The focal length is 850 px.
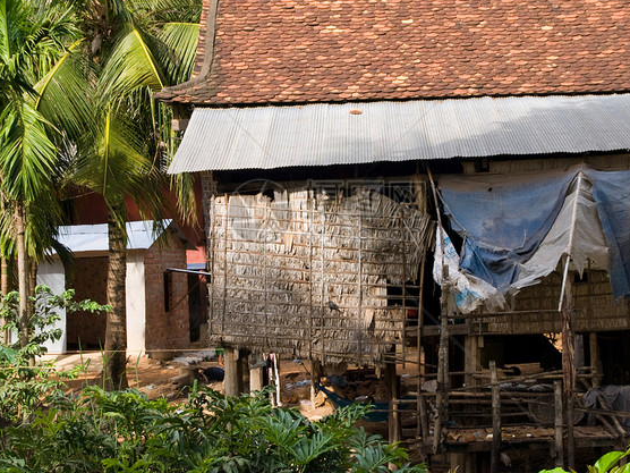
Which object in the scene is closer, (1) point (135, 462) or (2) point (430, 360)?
(1) point (135, 462)

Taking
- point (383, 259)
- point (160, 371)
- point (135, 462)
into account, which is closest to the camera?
point (135, 462)

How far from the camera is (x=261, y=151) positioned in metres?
8.97

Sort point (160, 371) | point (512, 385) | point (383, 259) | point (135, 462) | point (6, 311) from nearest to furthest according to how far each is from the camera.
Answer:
point (135, 462) → point (6, 311) → point (383, 259) → point (512, 385) → point (160, 371)

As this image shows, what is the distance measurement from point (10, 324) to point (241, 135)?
11.3ft

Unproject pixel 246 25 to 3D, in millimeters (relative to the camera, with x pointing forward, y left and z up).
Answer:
(11066, 900, 2769)

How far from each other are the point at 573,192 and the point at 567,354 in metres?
1.64

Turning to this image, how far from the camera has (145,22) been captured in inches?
547

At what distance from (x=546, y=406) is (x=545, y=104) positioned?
3.49m

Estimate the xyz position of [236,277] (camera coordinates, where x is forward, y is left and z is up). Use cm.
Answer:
(940, 87, -45)

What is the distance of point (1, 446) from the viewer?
6.06 meters

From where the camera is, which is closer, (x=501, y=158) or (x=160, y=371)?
(x=501, y=158)

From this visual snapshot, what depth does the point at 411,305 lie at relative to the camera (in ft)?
34.8

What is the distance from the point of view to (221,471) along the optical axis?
416 cm

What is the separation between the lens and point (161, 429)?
4.43 m

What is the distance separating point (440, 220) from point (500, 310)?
1.39 meters

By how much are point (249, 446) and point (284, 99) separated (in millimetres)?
6291

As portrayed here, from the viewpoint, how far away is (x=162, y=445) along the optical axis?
436cm

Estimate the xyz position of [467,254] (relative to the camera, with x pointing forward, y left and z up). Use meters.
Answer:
(8.69, -1.57, -0.19)

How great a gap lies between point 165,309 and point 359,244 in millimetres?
10113

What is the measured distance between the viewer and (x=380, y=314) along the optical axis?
363 inches

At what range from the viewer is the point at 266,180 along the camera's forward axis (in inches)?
368

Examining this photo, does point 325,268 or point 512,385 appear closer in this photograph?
point 325,268
